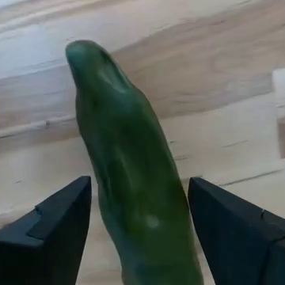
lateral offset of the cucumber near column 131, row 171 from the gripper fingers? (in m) 0.006 m to the left
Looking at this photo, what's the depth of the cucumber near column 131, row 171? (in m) 0.106 m
